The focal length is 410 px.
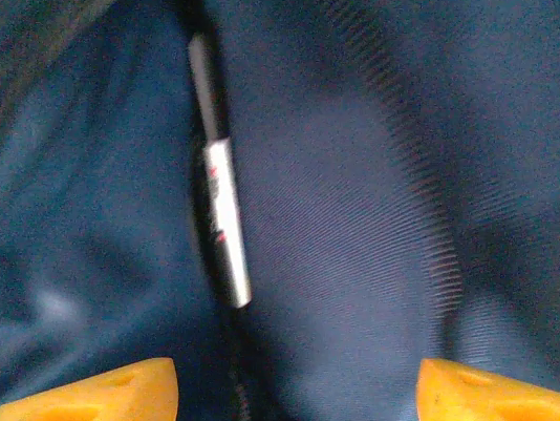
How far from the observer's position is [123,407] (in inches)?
2.69

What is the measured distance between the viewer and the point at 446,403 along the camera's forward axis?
2.99 inches

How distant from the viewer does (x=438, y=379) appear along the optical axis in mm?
80

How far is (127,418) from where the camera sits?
0.068 metres

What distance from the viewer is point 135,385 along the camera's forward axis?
0.250 feet

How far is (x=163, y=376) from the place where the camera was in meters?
0.084

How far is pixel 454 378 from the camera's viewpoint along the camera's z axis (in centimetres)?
7.7

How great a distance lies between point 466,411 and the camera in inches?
2.66

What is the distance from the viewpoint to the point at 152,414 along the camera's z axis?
0.078 m
